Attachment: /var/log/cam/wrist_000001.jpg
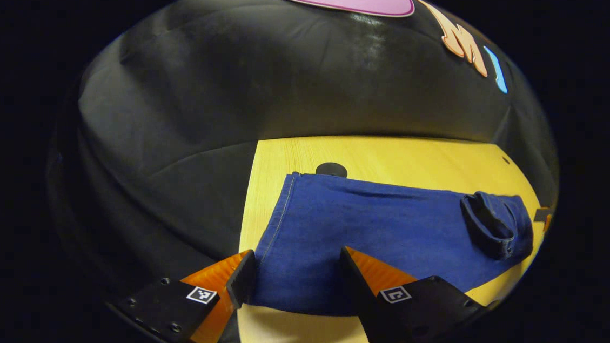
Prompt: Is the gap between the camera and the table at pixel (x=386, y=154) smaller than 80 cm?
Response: yep

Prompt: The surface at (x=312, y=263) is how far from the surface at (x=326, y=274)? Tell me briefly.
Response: About 2 cm.

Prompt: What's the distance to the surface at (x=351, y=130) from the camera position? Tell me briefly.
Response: About 38 cm.

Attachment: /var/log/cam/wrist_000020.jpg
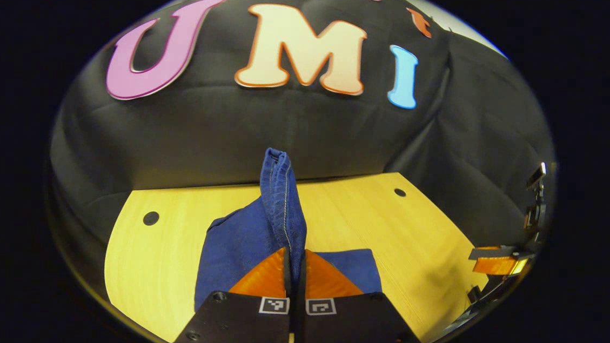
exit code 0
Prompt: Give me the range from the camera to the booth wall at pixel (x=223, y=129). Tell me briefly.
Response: Roughly 37 cm.

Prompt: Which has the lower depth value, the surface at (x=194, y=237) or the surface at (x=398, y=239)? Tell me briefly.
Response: The surface at (x=194, y=237), by the look of it.

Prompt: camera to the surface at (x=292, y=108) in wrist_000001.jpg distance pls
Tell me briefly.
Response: Approximately 33 cm.

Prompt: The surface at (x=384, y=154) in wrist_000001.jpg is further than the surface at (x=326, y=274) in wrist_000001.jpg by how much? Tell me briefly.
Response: By about 19 cm.

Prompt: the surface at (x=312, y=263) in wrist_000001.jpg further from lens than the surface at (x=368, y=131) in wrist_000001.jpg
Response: nope

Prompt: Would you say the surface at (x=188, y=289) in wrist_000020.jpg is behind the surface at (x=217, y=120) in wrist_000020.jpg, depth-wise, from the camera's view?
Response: nope

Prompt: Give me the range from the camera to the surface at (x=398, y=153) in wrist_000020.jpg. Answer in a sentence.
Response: The surface at (x=398, y=153) in wrist_000020.jpg sits about 66 cm away.

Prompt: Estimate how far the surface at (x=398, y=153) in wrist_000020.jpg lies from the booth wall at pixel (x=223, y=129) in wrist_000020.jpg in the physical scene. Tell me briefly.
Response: Estimated: 66 cm.

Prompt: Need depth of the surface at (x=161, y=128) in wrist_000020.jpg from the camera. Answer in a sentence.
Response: It's roughly 30 cm from the lens.

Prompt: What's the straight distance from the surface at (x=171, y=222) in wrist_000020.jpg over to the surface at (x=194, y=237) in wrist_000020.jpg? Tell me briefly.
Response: Best guess: 10 cm.

